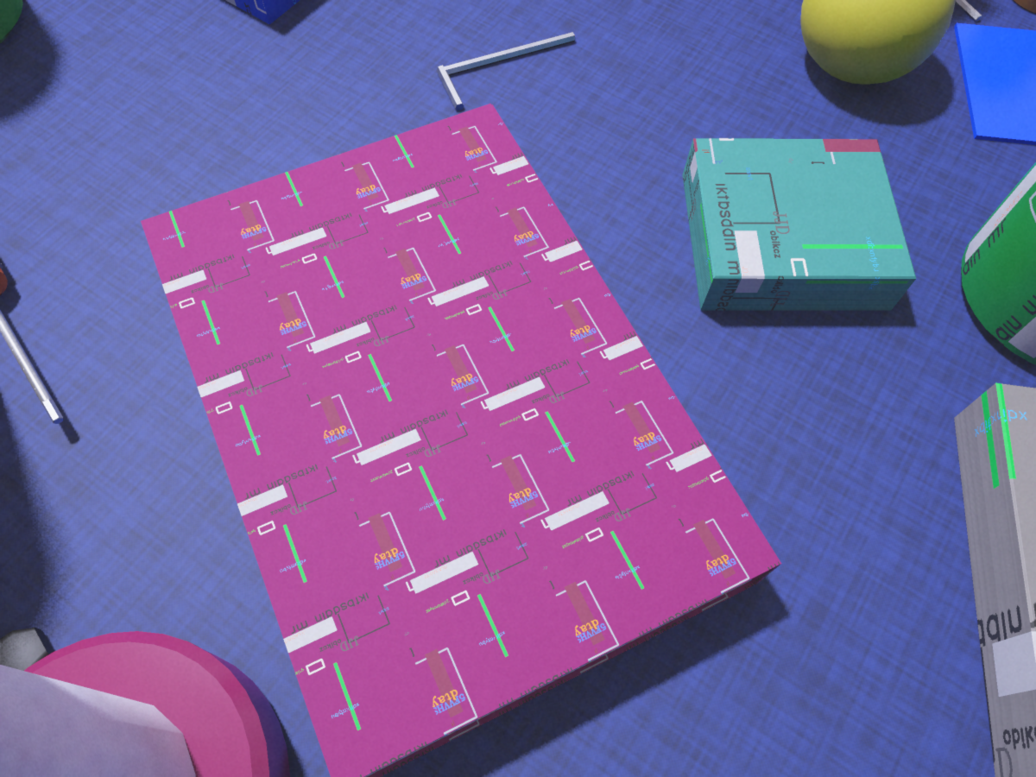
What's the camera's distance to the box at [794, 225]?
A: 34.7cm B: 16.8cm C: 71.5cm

A

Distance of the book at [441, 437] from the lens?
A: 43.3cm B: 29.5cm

B

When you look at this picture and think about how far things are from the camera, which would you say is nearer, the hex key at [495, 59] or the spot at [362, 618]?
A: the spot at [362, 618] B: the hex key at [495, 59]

A

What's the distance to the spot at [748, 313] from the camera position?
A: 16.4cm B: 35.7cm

B

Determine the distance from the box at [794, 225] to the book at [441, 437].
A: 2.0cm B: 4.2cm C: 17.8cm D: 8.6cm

C

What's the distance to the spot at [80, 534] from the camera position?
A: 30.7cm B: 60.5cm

A

